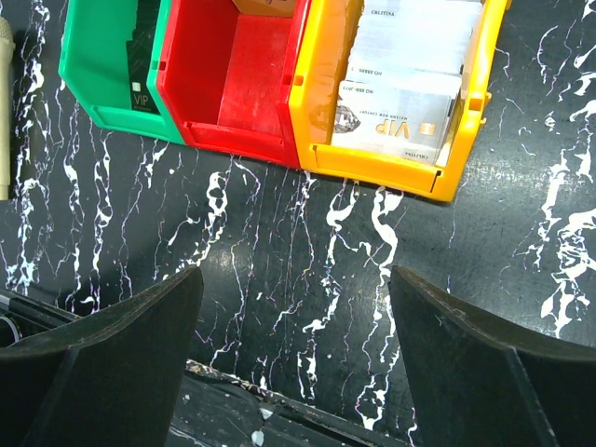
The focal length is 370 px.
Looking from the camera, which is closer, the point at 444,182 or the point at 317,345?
the point at 444,182

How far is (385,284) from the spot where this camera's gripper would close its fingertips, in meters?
0.180

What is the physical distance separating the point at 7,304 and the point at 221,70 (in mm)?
448

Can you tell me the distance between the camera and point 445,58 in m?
0.268

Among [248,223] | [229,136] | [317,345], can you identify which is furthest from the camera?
[248,223]

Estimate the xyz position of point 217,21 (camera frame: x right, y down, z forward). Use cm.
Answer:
(-7.3, -18.5, 32.6)

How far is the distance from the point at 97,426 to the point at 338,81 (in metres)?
0.278

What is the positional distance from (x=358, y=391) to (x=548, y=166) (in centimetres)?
23.6

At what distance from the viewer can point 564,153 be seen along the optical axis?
0.259 metres

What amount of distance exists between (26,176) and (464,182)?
0.531 meters

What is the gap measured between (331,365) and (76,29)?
15.20 inches

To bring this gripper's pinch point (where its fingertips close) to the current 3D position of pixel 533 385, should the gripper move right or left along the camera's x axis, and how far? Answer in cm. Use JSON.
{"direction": "right", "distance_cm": 4.0}

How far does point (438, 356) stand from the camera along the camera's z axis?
0.098 m

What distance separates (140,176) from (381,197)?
26.8 cm

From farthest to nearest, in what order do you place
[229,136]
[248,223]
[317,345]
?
[248,223]
[317,345]
[229,136]

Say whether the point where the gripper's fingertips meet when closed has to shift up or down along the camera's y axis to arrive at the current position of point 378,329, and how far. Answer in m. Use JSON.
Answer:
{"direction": "down", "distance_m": 0.068}

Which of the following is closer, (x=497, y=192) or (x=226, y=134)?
(x=497, y=192)

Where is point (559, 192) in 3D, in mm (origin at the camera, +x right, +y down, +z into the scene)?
(189, -25, 261)

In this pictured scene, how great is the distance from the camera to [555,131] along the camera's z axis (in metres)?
0.261

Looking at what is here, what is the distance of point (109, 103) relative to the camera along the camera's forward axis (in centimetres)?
37.9

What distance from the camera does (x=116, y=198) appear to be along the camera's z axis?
422 mm

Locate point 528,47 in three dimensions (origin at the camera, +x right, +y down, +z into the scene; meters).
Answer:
(0.169, -0.132, 0.266)

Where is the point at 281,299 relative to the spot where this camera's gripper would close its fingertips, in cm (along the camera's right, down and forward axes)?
(-1.4, 4.9, 19.8)

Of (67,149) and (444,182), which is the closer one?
(444,182)

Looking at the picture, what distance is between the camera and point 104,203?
429mm

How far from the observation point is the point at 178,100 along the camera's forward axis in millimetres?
308

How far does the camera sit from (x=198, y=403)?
391mm
